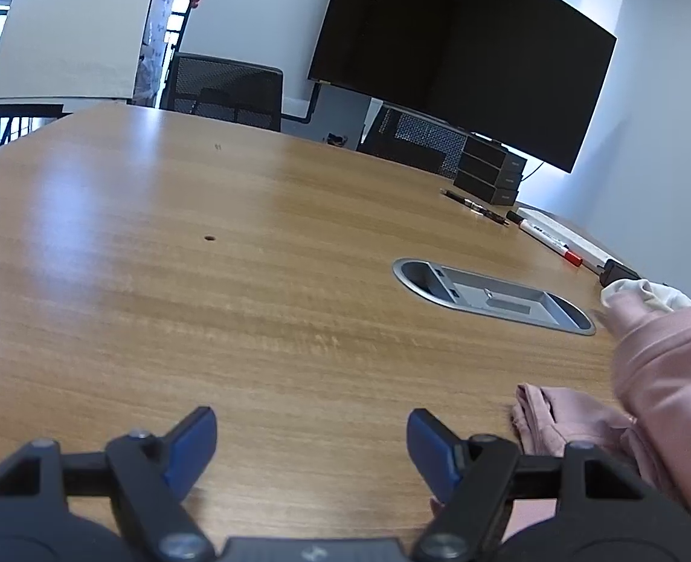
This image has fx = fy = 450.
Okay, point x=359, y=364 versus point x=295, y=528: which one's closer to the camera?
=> point x=295, y=528
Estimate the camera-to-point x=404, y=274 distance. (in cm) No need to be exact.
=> 36 centimetres
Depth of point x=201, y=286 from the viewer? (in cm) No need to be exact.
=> 25 centimetres
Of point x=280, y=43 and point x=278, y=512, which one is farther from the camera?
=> point x=280, y=43
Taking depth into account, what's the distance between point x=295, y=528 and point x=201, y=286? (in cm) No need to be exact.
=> 16 centimetres
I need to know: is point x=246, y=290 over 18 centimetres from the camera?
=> yes
